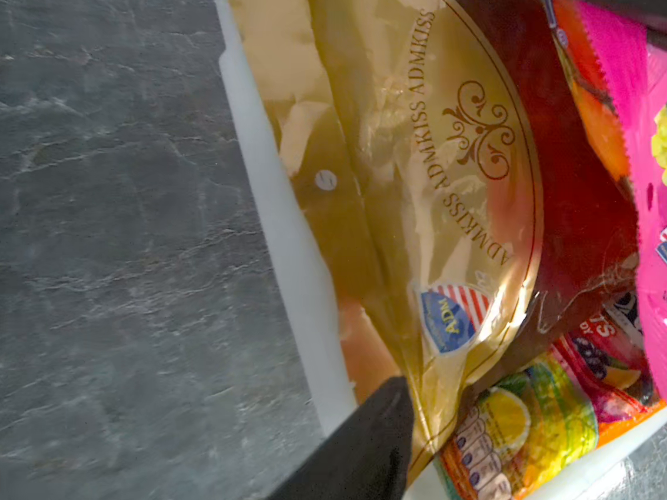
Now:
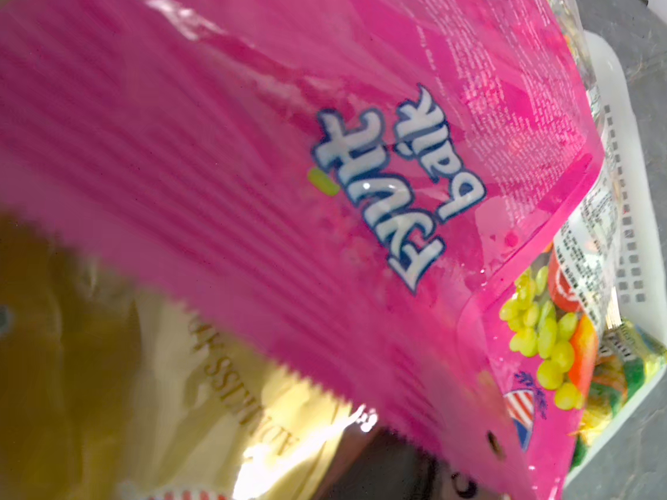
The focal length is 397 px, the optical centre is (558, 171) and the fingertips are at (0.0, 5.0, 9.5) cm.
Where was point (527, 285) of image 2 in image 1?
[666, 123]
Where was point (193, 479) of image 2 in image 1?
[452, 278]
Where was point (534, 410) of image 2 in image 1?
out of view
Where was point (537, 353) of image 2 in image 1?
out of view
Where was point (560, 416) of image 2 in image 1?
out of view
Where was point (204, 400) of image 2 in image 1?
[447, 224]
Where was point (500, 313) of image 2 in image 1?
[651, 147]
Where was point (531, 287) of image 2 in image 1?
out of view
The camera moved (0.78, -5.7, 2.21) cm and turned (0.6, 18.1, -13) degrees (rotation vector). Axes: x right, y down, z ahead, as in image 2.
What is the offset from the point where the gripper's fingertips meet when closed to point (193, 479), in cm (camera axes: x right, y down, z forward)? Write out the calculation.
Same point in image 1: (452, 278)
Lens distortion: small
Without the rotation = (452, 278) rotated by (-0.6, -18.1, 13) degrees = (273, 253)
Parallax in y = 253 − 479 = -226 px
Pixels from centre = 253 − 171 = 82 px
Depth = (focal length × move down − pixels from centre × move ahead) / parallax = (397 × (-5.7) − 82 × 2.21) / (-226) = (-2262.9 − 181.22) / (-226) = -2444.12 / (-226) = 10.8 cm
Right of the camera ≈ -10.0 cm
Down from the camera ≈ 7.9 cm
From the fingertips = (right, down, depth) − fingertips = (-10.0, 7.9, 10.8) − (0.0, 5.0, 9.5) = (-10.0, 2.9, 1.3) cm
Between the fingers? no
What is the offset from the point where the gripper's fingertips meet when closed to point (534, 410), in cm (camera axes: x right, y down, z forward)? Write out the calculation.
Same point in image 1: out of view, so can't triangulate
Depth by eye ≈ 16.5 cm
Right of the camera ≈ -1.0 cm
Down from the camera ≈ 9.3 cm
From the fingertips = (right, down, depth) − fingertips = (-1.0, 9.3, 16.5) − (0.0, 5.0, 9.5) = (-1.0, 4.3, 7.0) cm
Between the fingers? no
